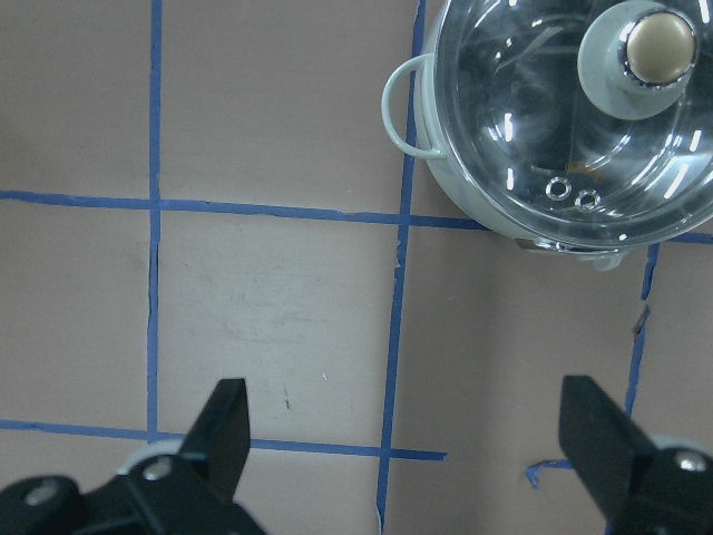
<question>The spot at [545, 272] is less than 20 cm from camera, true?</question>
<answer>No.</answer>
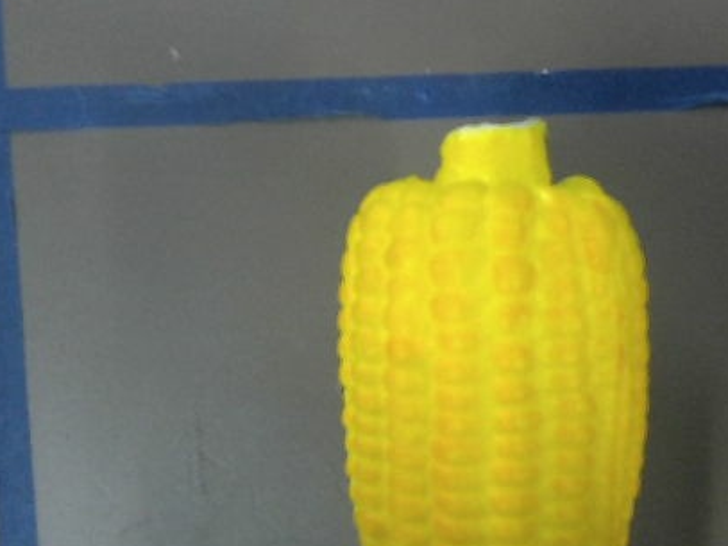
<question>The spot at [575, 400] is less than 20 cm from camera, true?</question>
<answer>Yes.</answer>
